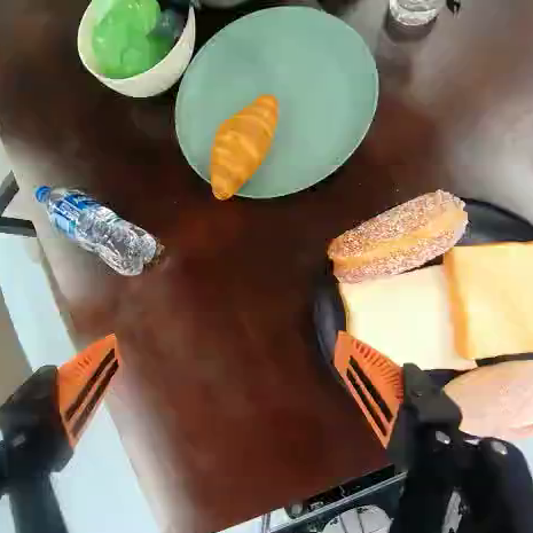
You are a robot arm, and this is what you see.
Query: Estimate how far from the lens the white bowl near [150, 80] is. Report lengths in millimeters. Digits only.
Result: 357
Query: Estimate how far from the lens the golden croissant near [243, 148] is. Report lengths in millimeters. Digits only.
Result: 315
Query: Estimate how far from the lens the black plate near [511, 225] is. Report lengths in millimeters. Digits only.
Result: 278
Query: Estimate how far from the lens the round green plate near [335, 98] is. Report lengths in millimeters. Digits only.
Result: 339
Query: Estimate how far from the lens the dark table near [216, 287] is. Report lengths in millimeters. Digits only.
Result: 361
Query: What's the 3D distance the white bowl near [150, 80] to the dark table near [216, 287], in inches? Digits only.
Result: 11.2
